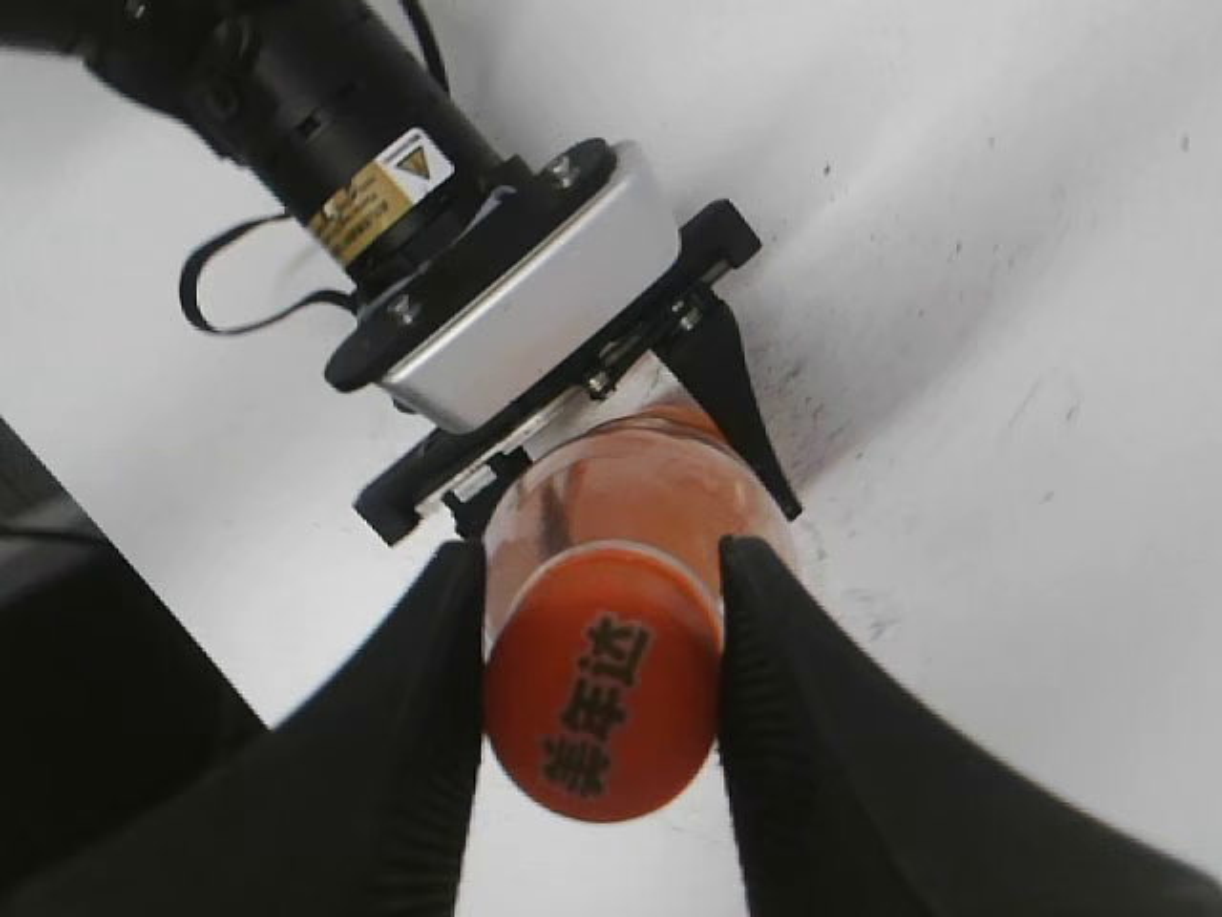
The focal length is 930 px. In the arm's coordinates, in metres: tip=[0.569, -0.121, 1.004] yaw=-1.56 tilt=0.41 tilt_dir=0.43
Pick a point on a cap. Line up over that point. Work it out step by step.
Cap: pixel (598, 709)
Spot straight below the gripper: (606, 621)
Error right in the image ≈ 0.002 m
Error up in the image ≈ -0.004 m
Image right, in the arm's axes = (cos(yaw), sin(yaw)) = (cos(-1.56), sin(-1.56)) = (0.011, -1.000)
Image up, in the arm's axes = (-sin(yaw), cos(yaw)) = (1.000, 0.011)
Move = error right * image right + error up * image up = 0.002 * (0.011, -1.000) + (-0.004) * (1.000, 0.011) = (-0.004, -0.002) m
Goal = tip + move = (0.569, -0.121) + (-0.004, -0.002) = (0.565, -0.123) m
Length of the move = sqrt((-0.004)^2 + (-0.002)^2) = 0.004 m
Lined up to begin with (within 0.02 m)? 0.004 < 0.02, so yes
